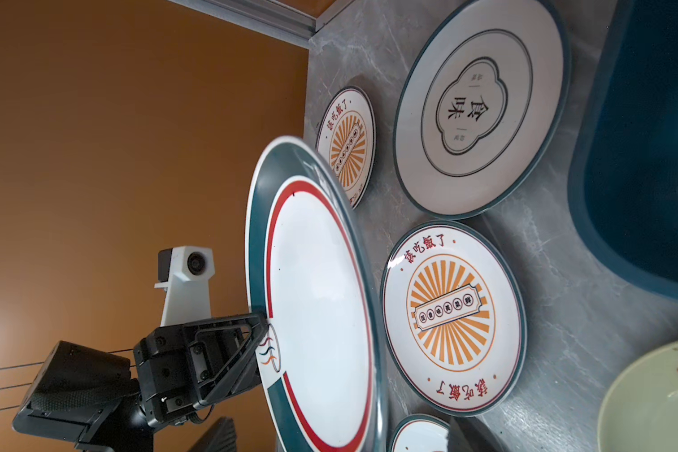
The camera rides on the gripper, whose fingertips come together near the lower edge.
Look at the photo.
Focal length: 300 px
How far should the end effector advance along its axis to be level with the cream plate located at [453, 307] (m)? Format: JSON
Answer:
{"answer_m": 0.195}
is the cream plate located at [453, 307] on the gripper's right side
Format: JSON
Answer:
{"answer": true}
